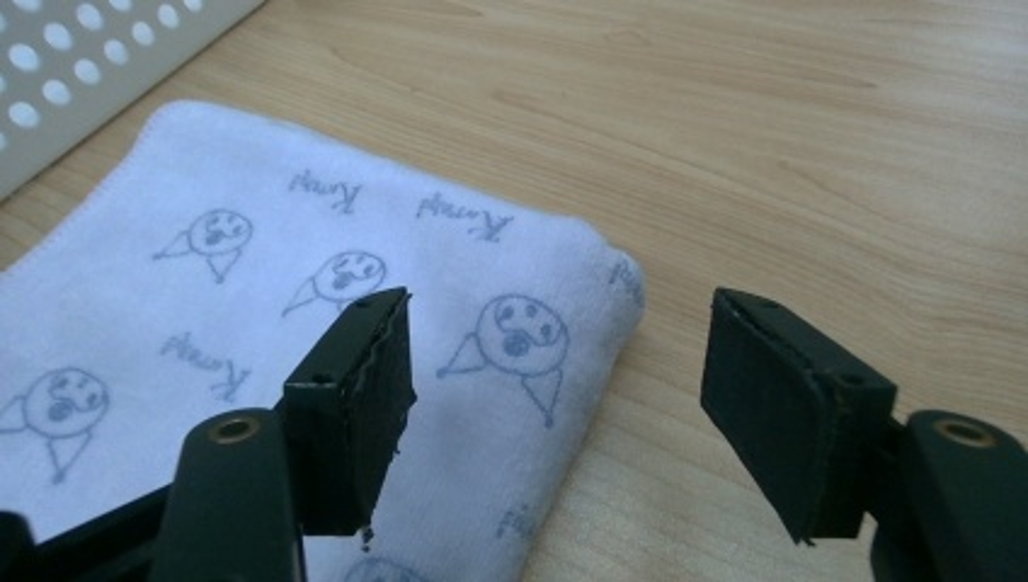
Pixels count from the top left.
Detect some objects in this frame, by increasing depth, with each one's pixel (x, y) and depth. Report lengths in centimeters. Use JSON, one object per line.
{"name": "white folded towel", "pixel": [187, 287], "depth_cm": 14.8}
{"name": "white perforated plastic basket", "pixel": [66, 69], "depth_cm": 21.1}

